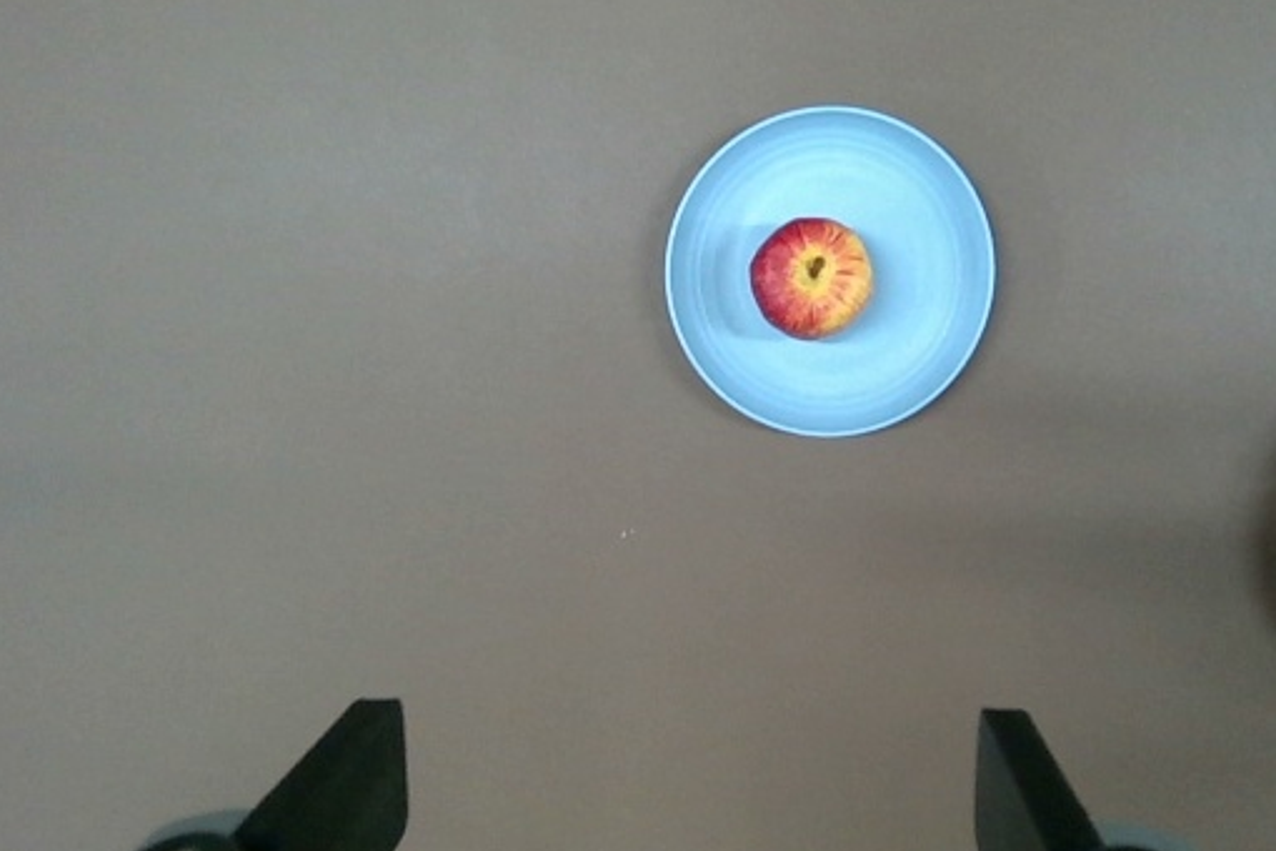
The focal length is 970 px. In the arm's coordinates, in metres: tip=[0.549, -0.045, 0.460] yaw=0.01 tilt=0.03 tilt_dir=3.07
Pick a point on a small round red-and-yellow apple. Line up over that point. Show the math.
Small round red-and-yellow apple: at (809, 269)
Spot straight below the gripper: (761, 433)
Gap right in the picture ≈ 0.030 m
Gap up in the picture ≈ 0.102 m
Picture right, in the arm's axes = (cos(yaw), sin(yaw)) = (cos(0.01), sin(0.01)) = (1.000, 0.010)
Picture up, in the arm's axes = (-sin(yaw), cos(yaw)) = (-0.010, 1.000)
Move = gap right × picture right + gap up × picture up = 0.030 × (1.000, 0.010) + 0.102 × (-0.010, 1.000) = (0.029, 0.102) m
Goal = tip + move = (0.549, -0.045) + (0.029, 0.102) = (0.578, 0.057) m
Distance to move = √(0.029² + 0.102²) = 0.106 m
Lined up before moving (within 0.02 m)? 0.106 ≥ 0.02, so no
